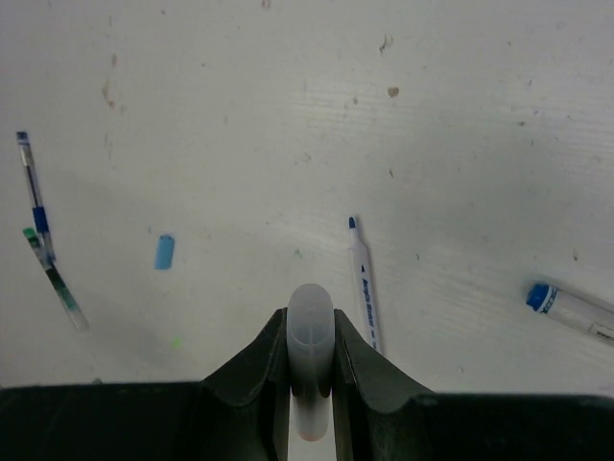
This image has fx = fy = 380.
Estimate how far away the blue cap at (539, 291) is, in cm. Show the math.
True span ≈ 1.3 cm
Edge pixels: (530, 305), (545, 284)
Span in pixels = √((545 − 530)² + (305 − 284)²) = 26 px
Depth = focal length × true span / span in pixels = 380 × 1.3 / 26 = 19.0 cm
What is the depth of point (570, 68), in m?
0.18
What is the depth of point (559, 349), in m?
0.20
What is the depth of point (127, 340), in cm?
40.1
